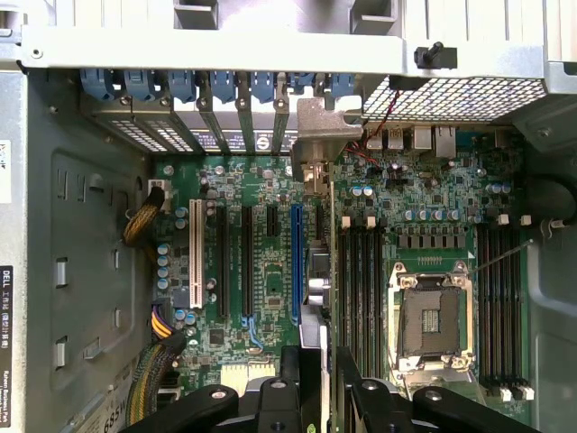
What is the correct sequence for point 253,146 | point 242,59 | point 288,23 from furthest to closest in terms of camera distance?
point 288,23 > point 253,146 > point 242,59

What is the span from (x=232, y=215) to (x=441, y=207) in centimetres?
18.0

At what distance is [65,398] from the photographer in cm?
17.0

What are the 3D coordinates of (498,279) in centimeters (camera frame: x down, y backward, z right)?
(5.1, -30.9, 18.5)

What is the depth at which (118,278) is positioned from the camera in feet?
0.768

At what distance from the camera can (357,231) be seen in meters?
0.299

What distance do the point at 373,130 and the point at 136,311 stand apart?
231 millimetres

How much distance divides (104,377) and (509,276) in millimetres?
325

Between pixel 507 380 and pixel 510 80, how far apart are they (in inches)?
10.19

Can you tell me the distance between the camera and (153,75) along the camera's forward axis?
0.176m

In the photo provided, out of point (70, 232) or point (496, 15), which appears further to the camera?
point (496, 15)

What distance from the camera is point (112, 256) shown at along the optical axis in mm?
225

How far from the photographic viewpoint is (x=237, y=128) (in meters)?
0.226

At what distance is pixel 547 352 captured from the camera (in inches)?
11.58

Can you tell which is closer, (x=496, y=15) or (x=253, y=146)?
(x=253, y=146)

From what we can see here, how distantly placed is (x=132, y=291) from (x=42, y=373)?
106mm

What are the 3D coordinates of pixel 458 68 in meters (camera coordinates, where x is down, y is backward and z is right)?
(-0.067, -0.155, 0.075)

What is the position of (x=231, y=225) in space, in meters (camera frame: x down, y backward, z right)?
(0.004, -0.295, -0.047)

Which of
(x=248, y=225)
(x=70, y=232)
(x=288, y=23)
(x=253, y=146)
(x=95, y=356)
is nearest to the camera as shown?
(x=70, y=232)

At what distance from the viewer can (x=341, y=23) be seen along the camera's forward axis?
1.065ft

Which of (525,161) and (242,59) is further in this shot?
(525,161)

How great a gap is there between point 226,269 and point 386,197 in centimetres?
14.8

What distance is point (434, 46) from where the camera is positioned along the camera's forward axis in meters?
0.147
